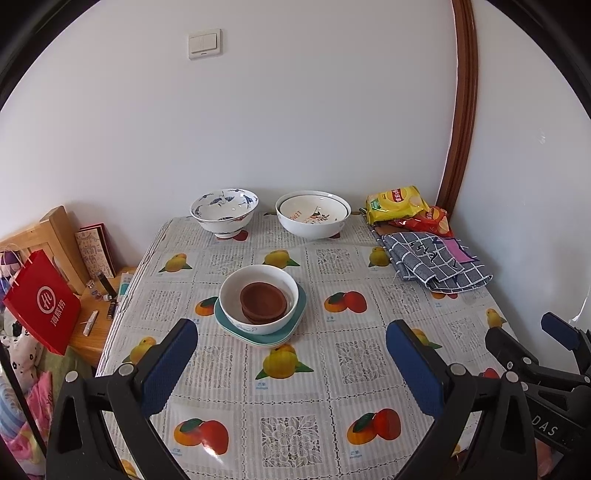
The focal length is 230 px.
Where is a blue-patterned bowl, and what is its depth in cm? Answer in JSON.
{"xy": [224, 211], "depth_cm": 63.1}
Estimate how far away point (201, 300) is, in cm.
41.9
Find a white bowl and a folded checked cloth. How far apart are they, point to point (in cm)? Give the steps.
White bowl: at (231, 300), depth ≈ 35.1 cm
Folded checked cloth: at (436, 260), depth ≈ 48.0 cm
Offset in the image plane ≈ 45.7 cm
Depth offset = 48.0 − 35.1 = 12.9 cm
Distance = √(offset in the image plane² + depth offset²) = √(45.7² + 12.9²) = 47.5 cm
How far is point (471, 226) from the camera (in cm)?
60.6
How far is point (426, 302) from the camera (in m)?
0.42
